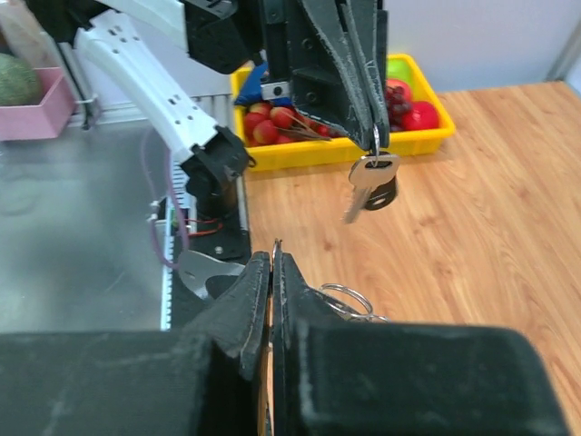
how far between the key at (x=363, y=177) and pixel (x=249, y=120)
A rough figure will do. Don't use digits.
Fifty-two centimetres.

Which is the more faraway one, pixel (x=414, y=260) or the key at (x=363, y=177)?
Pixel (x=414, y=260).

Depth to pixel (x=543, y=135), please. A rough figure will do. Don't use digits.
Seventy-six centimetres.

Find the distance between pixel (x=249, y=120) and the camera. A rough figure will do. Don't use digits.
Sixty-eight centimetres.

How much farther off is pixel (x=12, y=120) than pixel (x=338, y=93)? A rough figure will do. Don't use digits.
Forty-seven centimetres.

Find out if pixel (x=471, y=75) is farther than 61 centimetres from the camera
Yes.

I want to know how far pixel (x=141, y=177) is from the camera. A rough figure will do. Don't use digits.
Sixty-eight centimetres.

